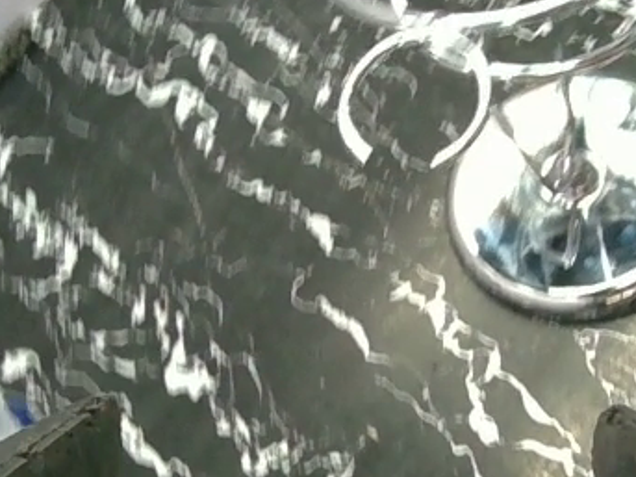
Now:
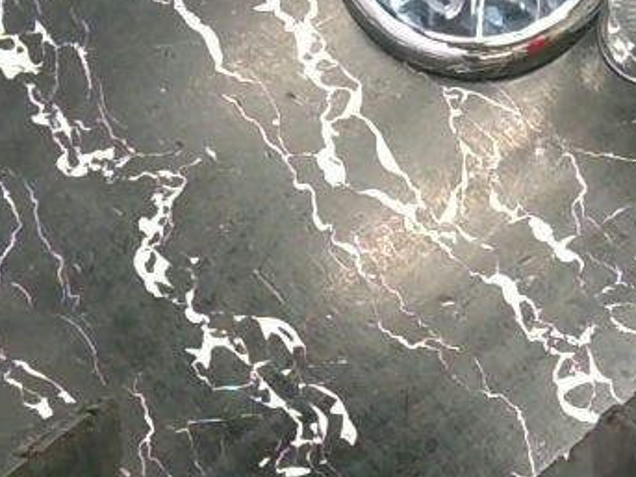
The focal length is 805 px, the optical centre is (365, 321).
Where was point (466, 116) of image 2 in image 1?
[602, 355]
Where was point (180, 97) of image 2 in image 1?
[338, 386]
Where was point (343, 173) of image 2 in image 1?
[496, 430]
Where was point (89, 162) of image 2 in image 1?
[268, 456]
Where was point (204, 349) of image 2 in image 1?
out of view
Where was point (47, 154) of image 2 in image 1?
[232, 457]
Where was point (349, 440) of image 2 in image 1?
out of view
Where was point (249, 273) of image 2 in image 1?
out of view
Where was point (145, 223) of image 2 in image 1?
out of view
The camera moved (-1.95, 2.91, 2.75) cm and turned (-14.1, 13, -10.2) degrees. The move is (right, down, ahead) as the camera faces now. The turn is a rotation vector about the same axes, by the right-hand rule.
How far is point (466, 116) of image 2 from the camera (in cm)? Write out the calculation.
In image 1: (602, 355)
Lens distortion: small
Without the rotation = (602, 355) rotated by (14.1, -13, 10.2) degrees = (423, 182)
Parallax in y = 182 - 116 = 66 px
Pixels from centre = 182 - 321 = -139 px
Depth = (focal length · move down - pixels from centre · move ahead) / parallax = (805 · 2.91 - (-139) · 2.75) / 66 = (2342.55 - (-382.25)) / 66 = 2724.8 / 66 = 41.3 cm
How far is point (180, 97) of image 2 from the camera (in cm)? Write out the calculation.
In image 1: (338, 386)
Lens distortion: small
Without the rotation = (338, 386) rotated by (14.1, -13, 10.2) degrees = (156, 162)
Parallax in y = 162 - 97 = 65 px
Pixels from centre = 162 - 321 = -159 px
Depth = (focal length · move down - pixels from centre · move ahead) / parallax = (805 · 2.91 - (-159) · 2.75) / 65 = (2342.55 - (-437.25)) / 65 = 2779.8 / 65 = 42.8 cm
